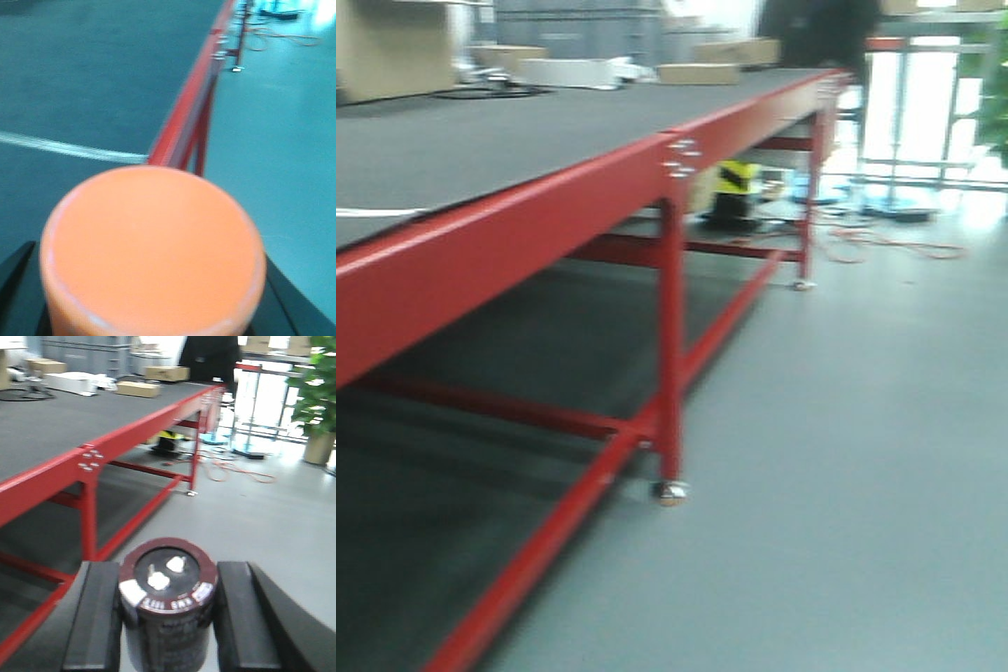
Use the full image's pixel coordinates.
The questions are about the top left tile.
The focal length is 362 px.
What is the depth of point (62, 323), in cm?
7.0
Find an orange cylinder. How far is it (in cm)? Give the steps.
Pixel: (151, 243)
Opposite edges: (39, 258), (265, 258)
Span in pixels = 265 - 39 = 226 px
Physical span ≈ 4.9 cm
Depth = focal length × physical span / span in pixels = 362 × 4.9 / 226 = 7.8 cm
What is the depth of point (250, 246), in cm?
8.0
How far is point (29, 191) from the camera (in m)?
0.56
